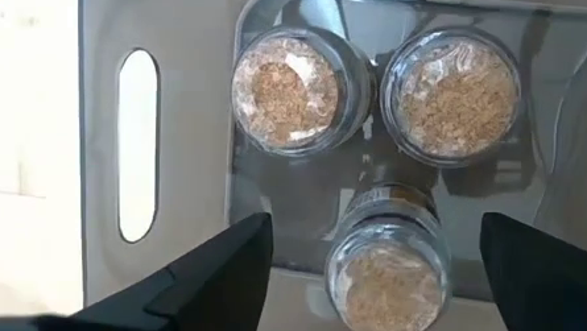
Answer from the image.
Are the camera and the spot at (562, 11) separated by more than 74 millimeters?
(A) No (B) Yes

B

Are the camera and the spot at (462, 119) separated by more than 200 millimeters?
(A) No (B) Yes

A

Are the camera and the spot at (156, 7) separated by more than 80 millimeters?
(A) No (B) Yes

B

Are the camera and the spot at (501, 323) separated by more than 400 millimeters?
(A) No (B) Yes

A

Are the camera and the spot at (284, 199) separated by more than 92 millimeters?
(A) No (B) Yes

B

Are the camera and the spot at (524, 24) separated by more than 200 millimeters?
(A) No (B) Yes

A

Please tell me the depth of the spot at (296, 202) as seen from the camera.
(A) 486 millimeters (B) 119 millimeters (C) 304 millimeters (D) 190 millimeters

D

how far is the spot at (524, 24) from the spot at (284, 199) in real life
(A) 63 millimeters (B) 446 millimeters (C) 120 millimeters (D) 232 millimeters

C

